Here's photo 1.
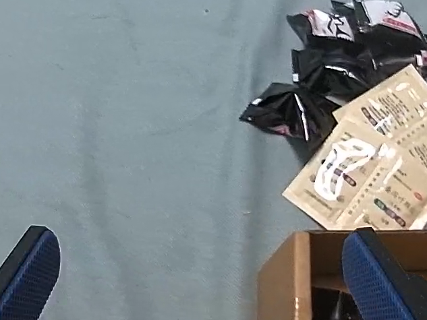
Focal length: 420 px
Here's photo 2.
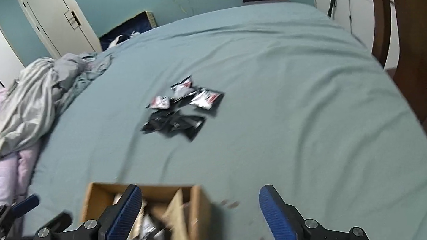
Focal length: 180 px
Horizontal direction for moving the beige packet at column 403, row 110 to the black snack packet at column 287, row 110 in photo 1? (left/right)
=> left
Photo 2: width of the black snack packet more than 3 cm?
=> Yes
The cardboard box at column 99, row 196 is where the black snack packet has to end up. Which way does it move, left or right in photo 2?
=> left
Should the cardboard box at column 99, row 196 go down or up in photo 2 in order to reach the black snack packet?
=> up
